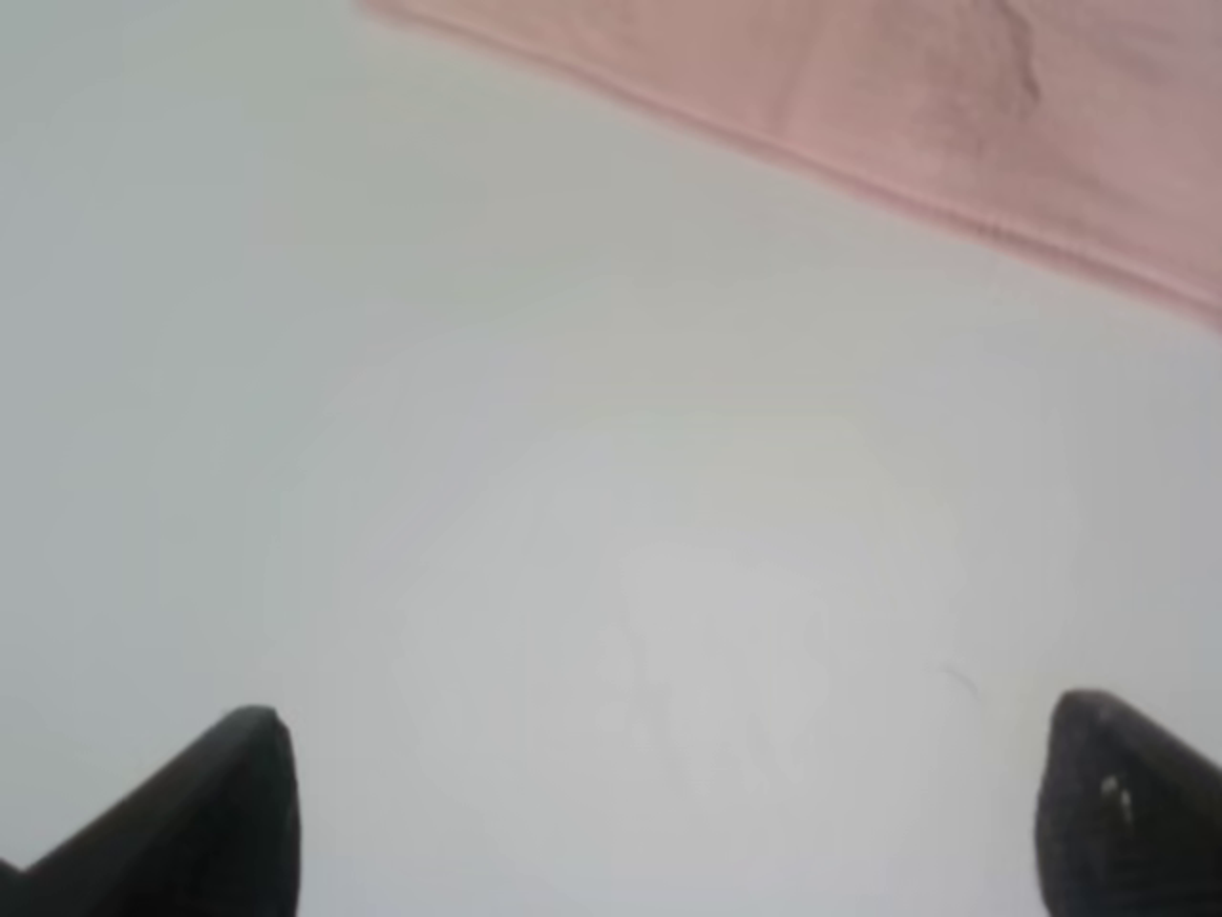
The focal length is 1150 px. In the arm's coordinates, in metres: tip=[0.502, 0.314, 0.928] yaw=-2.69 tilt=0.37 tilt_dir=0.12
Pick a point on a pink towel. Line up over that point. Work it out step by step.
Pink towel: at (1045, 125)
Where the gripper would land: (884, 393)
Gap right in the image ≈ 0.031 m
Gap up in the image ≈ 0.063 m
Image right, in the arm's axes = (cos(yaw), sin(yaw)) = (cos(-2.69), sin(-2.69)) = (-0.900, -0.436)
Image up, in the arm's axes = (-sin(yaw), cos(yaw)) = (0.436, -0.900)
Move = gap right × image right + gap up × image up = 0.031 × (-0.900, -0.436) + 0.063 × (0.436, -0.900) = (0.000, -0.070) m
Goal = tip + move = (0.502, 0.314) + (0.000, -0.070) = (0.502, 0.244) m
Length of the move = √(0.000² + (-0.070)²) = 0.070 m
Lined up already (within 0.02 m)? 0.070 ≥ 0.02, so no
